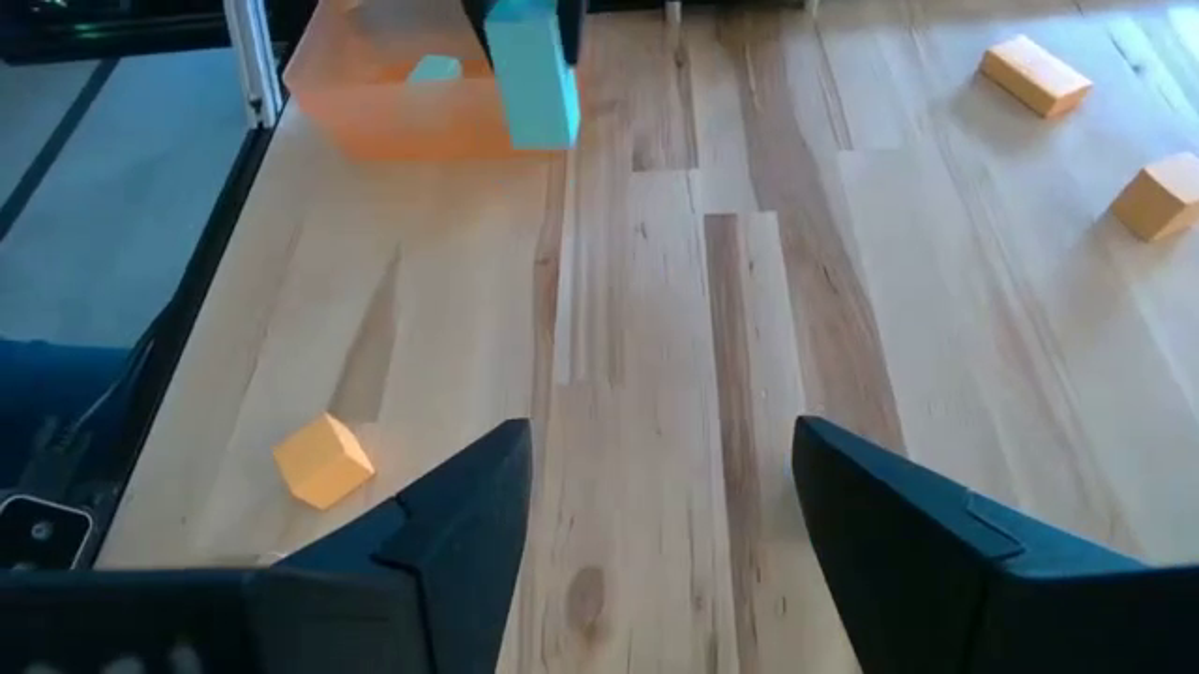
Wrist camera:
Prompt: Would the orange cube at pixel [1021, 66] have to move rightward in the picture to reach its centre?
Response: No.

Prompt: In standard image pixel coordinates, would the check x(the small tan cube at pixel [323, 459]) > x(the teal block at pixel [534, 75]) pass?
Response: No.

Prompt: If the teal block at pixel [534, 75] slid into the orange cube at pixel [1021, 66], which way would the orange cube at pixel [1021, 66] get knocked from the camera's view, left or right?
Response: Right.

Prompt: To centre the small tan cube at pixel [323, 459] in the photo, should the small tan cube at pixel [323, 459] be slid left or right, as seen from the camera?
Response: Right.

